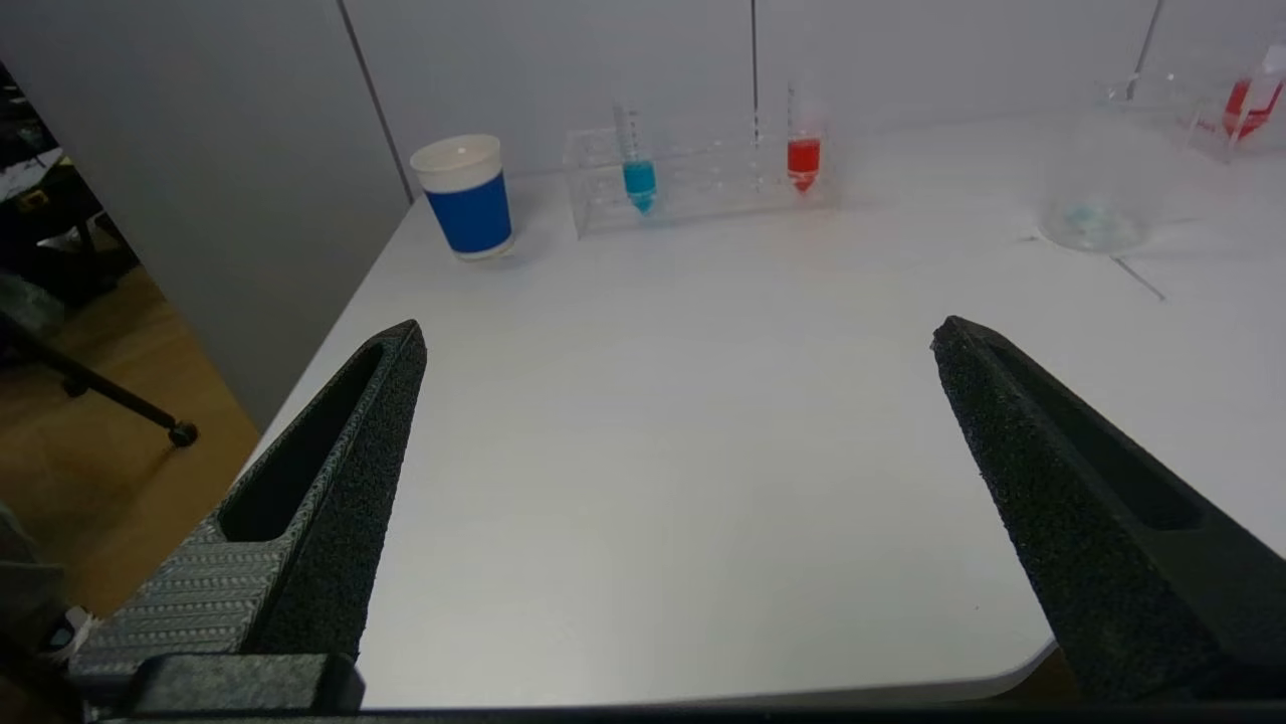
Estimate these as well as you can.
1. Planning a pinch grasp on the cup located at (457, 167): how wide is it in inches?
2.6 inches
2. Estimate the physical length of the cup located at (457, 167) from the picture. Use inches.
4.5 inches
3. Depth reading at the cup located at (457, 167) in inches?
21.4 inches
